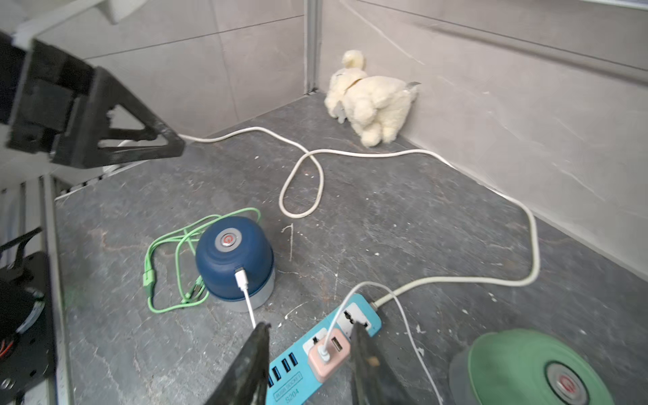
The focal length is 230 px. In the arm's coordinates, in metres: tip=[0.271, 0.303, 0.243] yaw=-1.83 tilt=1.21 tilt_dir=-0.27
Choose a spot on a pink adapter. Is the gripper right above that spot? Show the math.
Pink adapter: at (327, 353)
Where the gripper would land: (308, 390)
Gap right in the picture ≈ 0.018 m
Gap up in the picture ≈ 0.022 m
Picture right, in the arm's axes = (cos(yaw), sin(yaw)) = (cos(-1.83), sin(-1.83)) = (-0.256, -0.967)
Picture up, in the arm's axes = (-sin(yaw), cos(yaw)) = (0.967, -0.256)
Move = gap right × picture right + gap up × picture up = 0.018 × (-0.256, -0.967) + 0.022 × (0.967, -0.256) = (0.017, -0.023) m
Goal = tip + move = (0.271, 0.303) + (0.017, -0.023) = (0.288, 0.280) m
Distance to move = √(0.017² + (-0.023)²) = 0.029 m
Lined up (within 0.02 m)? 0.029 ≥ 0.02, so no
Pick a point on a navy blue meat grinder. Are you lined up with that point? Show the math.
Navy blue meat grinder: at (234, 257)
Where the gripper would land: (308, 390)
Gap right in the picture ≈ -0.084 m
Gap up in the picture ≈ 0.098 m
Picture right, in the arm's axes = (cos(yaw), sin(yaw)) = (cos(-1.83), sin(-1.83)) = (-0.256, -0.967)
Picture up, in the arm's axes = (-sin(yaw), cos(yaw)) = (0.967, -0.256)
Move = gap right × picture right + gap up × picture up = -0.084 × (-0.256, -0.967) + 0.098 × (0.967, -0.256) = (0.116, 0.056) m
Goal = tip + move = (0.271, 0.303) + (0.116, 0.056) = (0.387, 0.359) m
Distance to move = √(0.116² + 0.056²) = 0.129 m
Lined up (within 0.02 m)? 0.129 ≥ 0.02, so no
